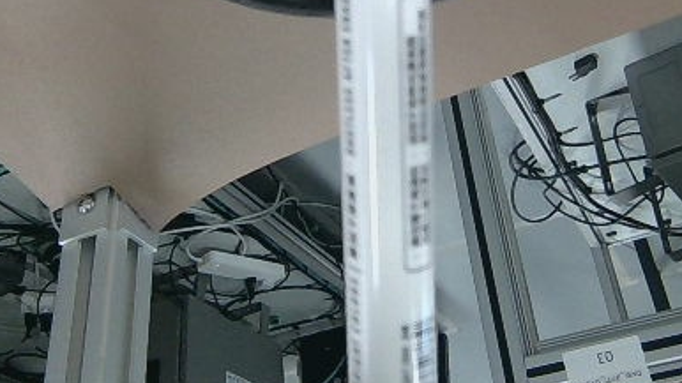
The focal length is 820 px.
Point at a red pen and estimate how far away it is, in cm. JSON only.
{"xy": [380, 173], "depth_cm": 12.5}
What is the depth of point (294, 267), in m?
2.216
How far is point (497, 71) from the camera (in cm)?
34.4
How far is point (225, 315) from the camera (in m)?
2.232
